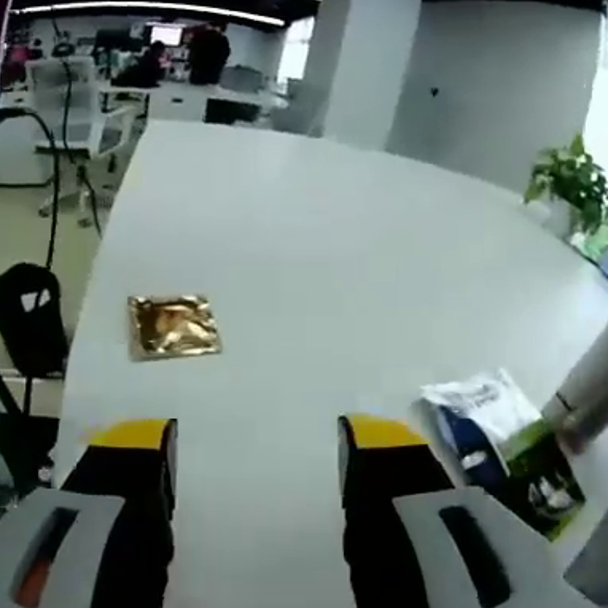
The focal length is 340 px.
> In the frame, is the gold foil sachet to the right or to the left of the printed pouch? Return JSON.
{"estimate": "left"}
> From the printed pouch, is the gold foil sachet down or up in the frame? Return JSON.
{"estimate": "up"}
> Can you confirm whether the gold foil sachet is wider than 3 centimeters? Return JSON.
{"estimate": true}
